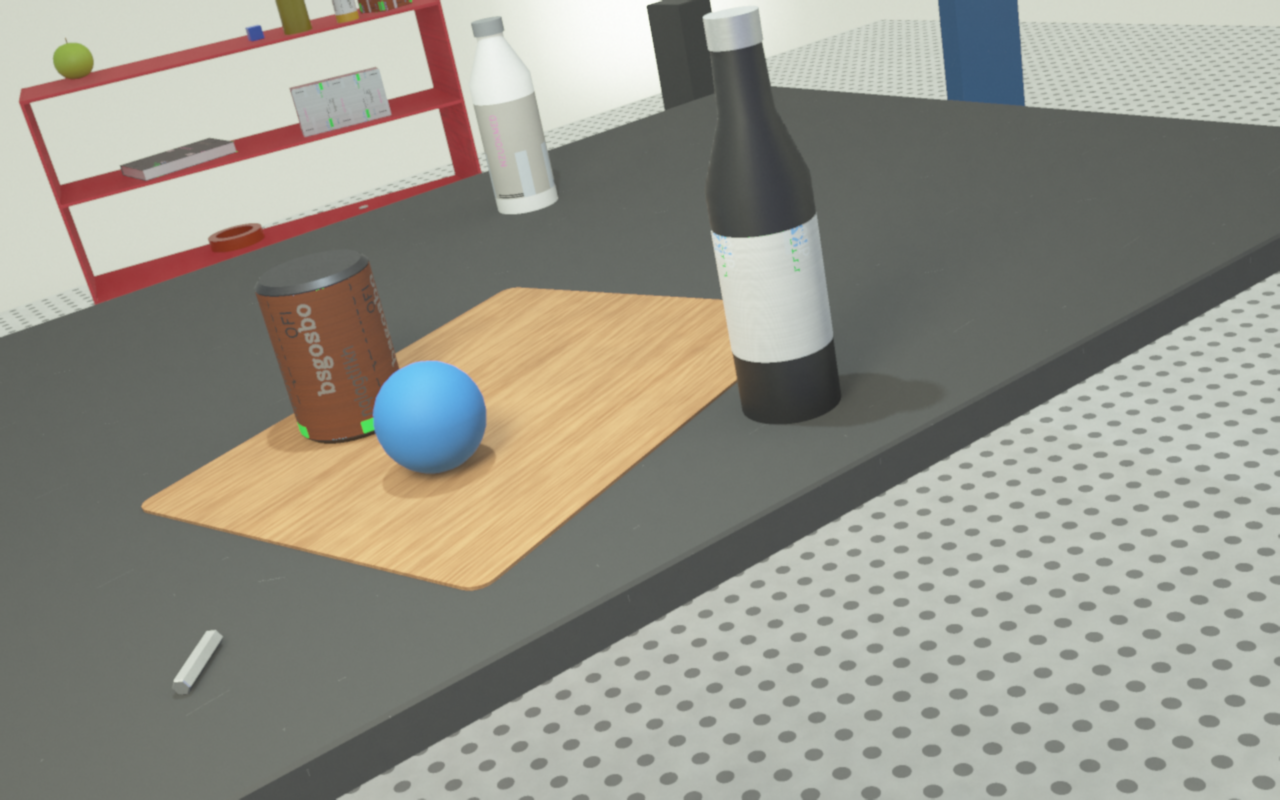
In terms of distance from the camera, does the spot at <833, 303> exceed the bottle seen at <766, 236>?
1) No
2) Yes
2)
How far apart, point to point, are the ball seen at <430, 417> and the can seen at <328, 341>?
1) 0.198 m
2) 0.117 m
2)
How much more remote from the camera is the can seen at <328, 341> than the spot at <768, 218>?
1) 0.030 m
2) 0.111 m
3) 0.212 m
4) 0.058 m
2)
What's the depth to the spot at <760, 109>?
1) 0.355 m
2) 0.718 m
2)
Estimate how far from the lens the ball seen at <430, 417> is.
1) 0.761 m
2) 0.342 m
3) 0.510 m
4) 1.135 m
1)
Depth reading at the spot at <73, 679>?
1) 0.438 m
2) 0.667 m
2)
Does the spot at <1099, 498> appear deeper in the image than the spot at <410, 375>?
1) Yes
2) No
1)
